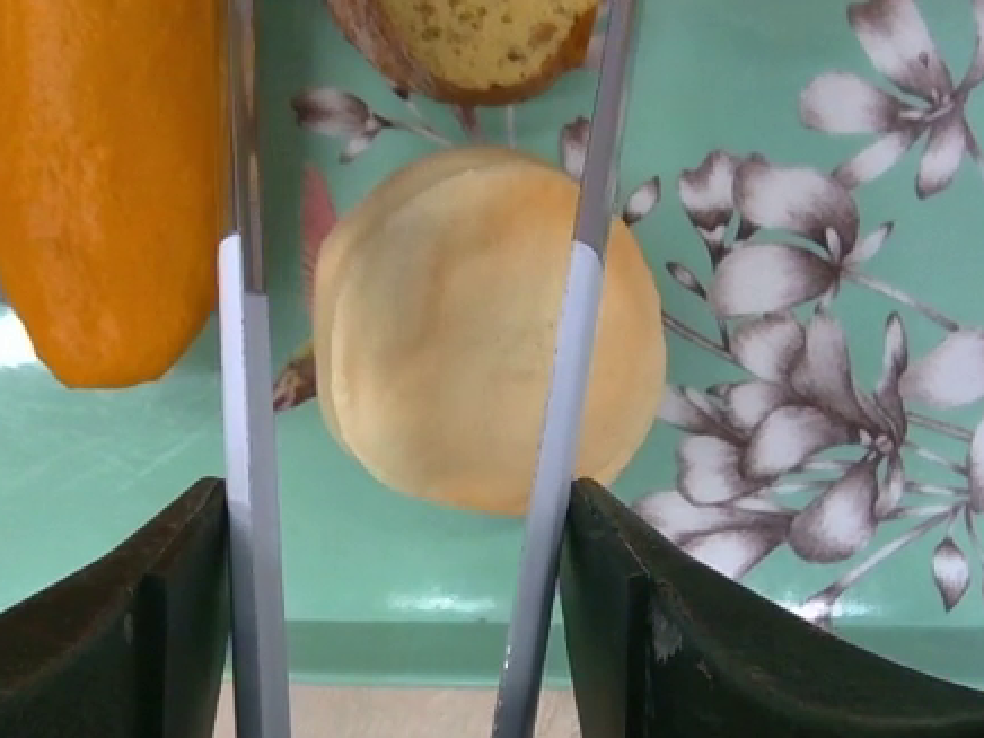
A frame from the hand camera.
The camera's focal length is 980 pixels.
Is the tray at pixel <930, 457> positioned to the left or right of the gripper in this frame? right
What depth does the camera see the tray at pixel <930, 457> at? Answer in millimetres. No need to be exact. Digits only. 244
